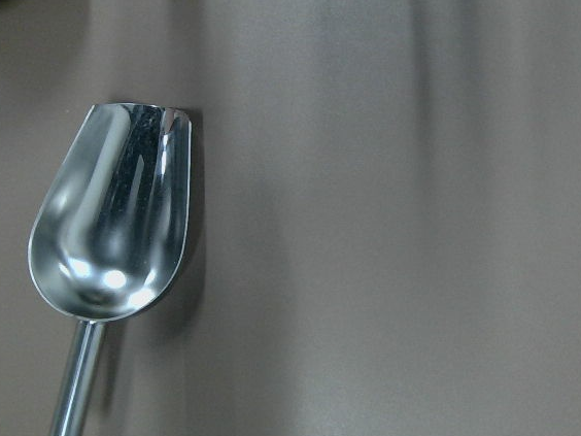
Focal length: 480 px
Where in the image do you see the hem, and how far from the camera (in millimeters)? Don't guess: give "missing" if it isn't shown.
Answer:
missing
If you stretched a string from the spot at (73, 137) straight to the spot at (468, 355), how long would it be, in millimeters?
Answer:
302 mm.
At what distance from the camera does the steel scoop appear, in millimeters? Don't guess: give "missing" if it isn't shown.
Answer:
288 mm.
What is the distance between the camera and the spot at (121, 286), in millimeters?
Answer:
286 mm.
